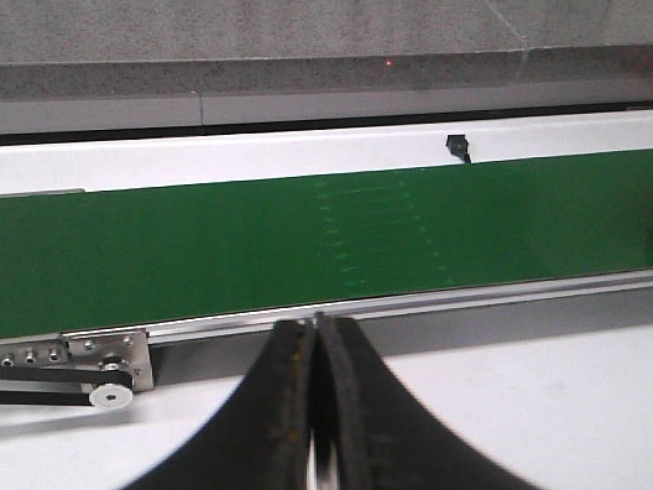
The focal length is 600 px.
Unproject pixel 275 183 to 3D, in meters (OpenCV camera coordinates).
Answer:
(-0.044, -0.053, 0.522)

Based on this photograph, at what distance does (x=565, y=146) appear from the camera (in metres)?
0.715

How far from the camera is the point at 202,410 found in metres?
0.440

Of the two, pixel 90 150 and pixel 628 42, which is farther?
pixel 628 42

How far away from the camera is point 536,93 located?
2.434ft

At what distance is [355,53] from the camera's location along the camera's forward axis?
65.0cm

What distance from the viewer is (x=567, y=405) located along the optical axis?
46.0 cm

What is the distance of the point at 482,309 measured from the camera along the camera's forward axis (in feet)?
1.570

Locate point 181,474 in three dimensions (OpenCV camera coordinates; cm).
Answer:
(-1.6, 2.5, 6.8)

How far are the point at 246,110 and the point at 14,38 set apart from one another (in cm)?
25.5

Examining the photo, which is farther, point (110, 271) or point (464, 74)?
point (464, 74)

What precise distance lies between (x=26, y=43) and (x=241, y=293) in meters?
0.404

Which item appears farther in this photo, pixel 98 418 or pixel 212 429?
pixel 98 418

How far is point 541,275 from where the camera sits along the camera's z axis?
0.457 metres

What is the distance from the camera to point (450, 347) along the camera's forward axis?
0.492 m

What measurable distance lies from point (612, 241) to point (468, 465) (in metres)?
0.464

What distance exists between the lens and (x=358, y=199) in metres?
0.511

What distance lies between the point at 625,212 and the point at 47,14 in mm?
634

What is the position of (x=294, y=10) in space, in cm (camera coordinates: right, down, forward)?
(-3.8, -28.3, 72.3)

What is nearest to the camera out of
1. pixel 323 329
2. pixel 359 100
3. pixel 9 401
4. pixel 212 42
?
pixel 323 329

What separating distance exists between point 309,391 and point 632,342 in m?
0.477

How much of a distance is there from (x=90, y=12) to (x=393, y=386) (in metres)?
0.719

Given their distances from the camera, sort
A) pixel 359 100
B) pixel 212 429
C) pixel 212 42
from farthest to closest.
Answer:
pixel 359 100 > pixel 212 42 > pixel 212 429
